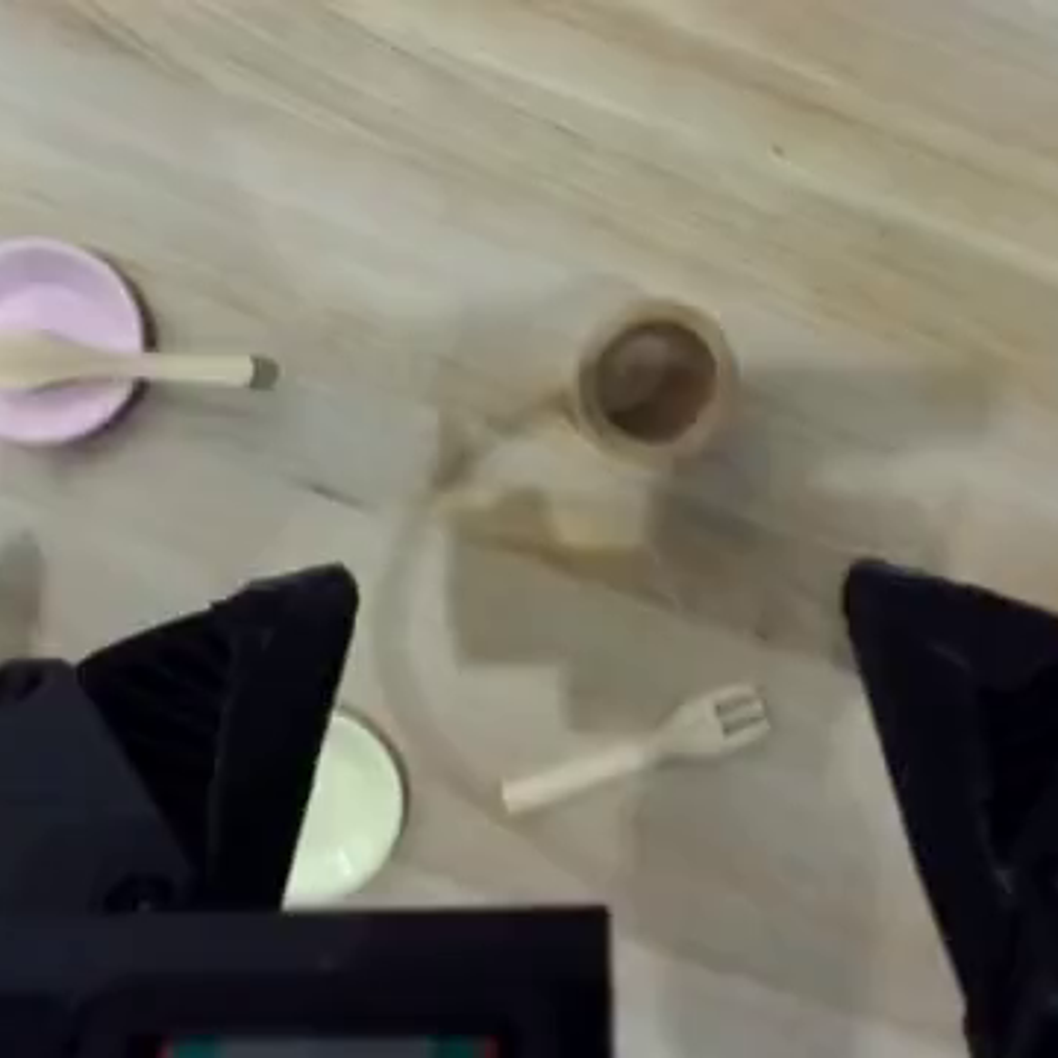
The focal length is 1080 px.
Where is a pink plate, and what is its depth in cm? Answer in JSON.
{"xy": [33, 307], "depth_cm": 42.0}
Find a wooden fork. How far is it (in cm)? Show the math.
Position in the image: (639, 759)
Opposite edges: (500, 795), (765, 706)
Span in the image = √((765 - 500)² + (795 - 706)²) = 280 px
Actual span ≈ 11.4 cm
Distance from the camera = focal length · actual span / span in the image = 1080 · 11.4 / 280 = 44.0 cm
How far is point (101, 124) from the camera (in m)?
0.423
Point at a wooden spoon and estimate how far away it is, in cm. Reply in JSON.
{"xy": [133, 368], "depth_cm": 41.0}
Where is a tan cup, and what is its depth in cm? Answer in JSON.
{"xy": [653, 377], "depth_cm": 39.9}
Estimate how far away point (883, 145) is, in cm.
43.9
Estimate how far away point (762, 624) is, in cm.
44.3
